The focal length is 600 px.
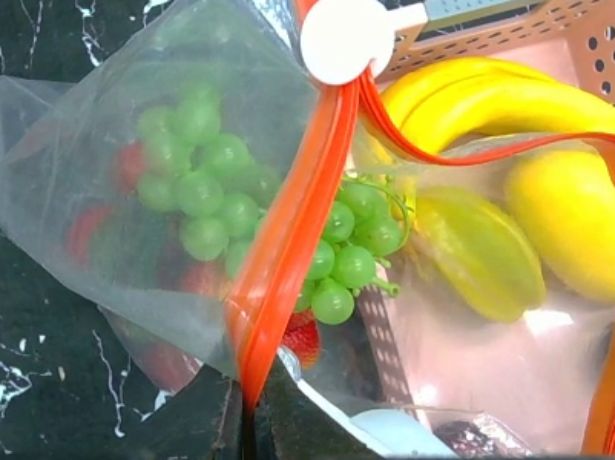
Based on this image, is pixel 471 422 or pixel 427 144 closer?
pixel 427 144

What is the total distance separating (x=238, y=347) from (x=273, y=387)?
1.1cm

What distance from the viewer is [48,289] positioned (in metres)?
0.347

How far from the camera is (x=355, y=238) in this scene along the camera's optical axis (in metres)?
0.266

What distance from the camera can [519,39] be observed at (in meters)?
0.403

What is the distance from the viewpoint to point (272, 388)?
104mm

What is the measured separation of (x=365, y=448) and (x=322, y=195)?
0.048 m

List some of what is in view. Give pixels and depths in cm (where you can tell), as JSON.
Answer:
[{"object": "banana", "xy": [497, 92], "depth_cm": 33.8}, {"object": "zip-top bag", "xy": [68, 161]}]

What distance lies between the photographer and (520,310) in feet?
1.202

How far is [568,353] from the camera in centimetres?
40.1

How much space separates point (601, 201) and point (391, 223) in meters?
0.153

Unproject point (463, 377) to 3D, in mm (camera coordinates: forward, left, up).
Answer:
(386, -99, -94)

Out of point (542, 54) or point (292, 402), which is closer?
point (292, 402)

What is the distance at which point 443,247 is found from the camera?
0.351m

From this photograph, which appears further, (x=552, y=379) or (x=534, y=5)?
(x=552, y=379)

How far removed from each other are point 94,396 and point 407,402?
0.620 ft

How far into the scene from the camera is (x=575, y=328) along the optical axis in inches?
15.76

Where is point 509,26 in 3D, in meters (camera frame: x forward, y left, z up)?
(0.375, -0.119, 0.120)
